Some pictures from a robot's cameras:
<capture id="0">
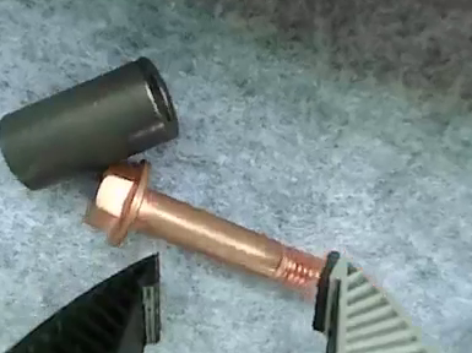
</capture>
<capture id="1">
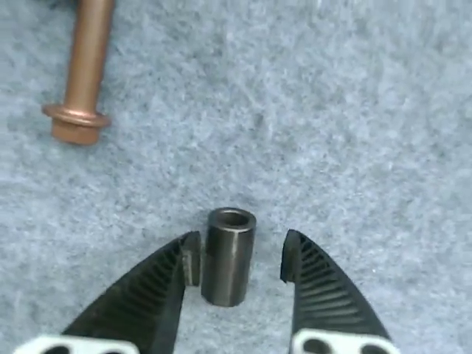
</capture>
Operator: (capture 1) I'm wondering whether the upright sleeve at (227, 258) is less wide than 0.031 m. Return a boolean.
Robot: True
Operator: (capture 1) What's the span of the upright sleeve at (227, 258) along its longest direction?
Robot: Approximately 0.034 m.
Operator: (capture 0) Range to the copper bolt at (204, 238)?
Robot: Depth: 0.127 m.
